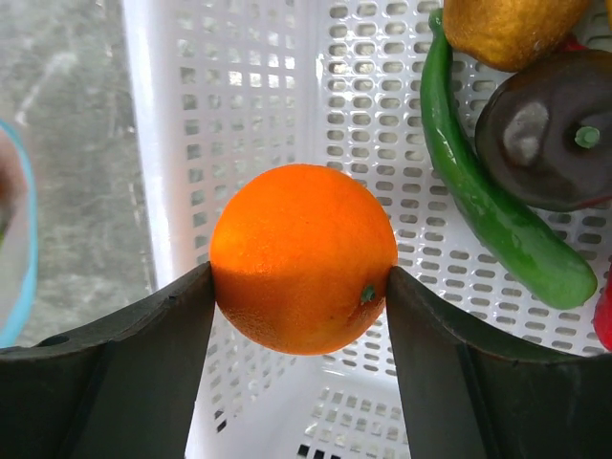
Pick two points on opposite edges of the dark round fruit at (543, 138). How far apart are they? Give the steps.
True size ≈ 5.8 cm
Opposite edges: (543, 59), (543, 208)
Apparent size = 208 - 59 = 149 px
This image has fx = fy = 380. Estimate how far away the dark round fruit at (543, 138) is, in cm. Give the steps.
Depth = focal length × true size / apparent size = 380 × 5.8 / 149 = 14.8 cm
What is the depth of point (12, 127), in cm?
32.8
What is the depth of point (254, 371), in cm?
22.5
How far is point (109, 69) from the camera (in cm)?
27.5
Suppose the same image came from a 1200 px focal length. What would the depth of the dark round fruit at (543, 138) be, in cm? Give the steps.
Depth = focal length × true size / apparent size = 1200 × 5.8 / 149 = 46.7 cm
